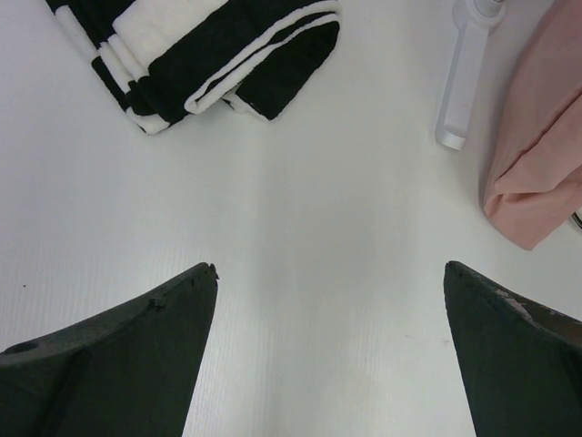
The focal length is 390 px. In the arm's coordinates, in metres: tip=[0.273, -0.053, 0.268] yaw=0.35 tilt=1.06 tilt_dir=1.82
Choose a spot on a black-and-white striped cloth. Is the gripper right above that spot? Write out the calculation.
Black-and-white striped cloth: at (178, 54)
Spot straight below the gripper: (285, 280)
Offset right in the image ≈ -0.103 m
Offset up in the image ≈ 0.202 m
Image right, in the arm's axes = (cos(yaw), sin(yaw)) = (cos(0.35), sin(0.35)) = (0.939, 0.343)
Image up, in the arm's axes = (-sin(yaw), cos(yaw)) = (-0.343, 0.939)
Move = offset right × image right + offset up × image up = -0.103 × (0.939, 0.343) + 0.202 × (-0.343, 0.939) = (-0.166, 0.154) m
New position = tip + move = (0.273, -0.053) + (-0.166, 0.154) = (0.107, 0.101) m
Length of the move = √((-0.166)² + 0.154²) = 0.226 m
Lined up (within 0.02 m)? 0.226 ≥ 0.02, so no
